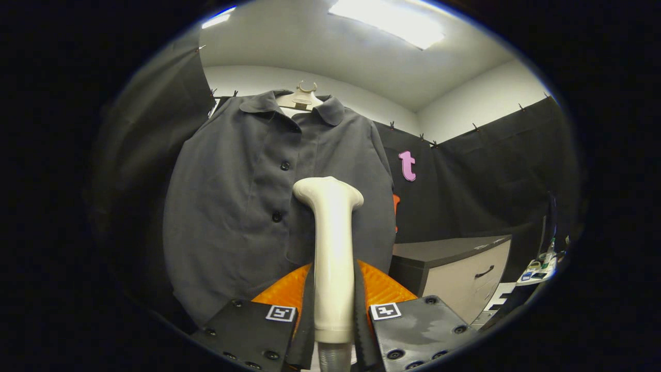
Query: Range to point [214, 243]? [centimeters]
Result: approx. 20.0 centimetres
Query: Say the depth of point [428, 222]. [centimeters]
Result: approx. 125.7 centimetres
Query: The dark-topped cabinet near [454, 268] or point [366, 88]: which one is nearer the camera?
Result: the dark-topped cabinet near [454, 268]
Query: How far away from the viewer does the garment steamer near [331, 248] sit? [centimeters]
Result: approx. 13.0 centimetres
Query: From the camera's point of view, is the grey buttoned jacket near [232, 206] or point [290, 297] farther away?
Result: the grey buttoned jacket near [232, 206]
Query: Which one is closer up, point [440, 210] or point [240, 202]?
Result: point [240, 202]
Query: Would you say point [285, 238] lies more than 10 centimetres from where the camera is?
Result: yes
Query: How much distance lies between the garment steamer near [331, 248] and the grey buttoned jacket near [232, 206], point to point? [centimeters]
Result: approx. 19.0 centimetres
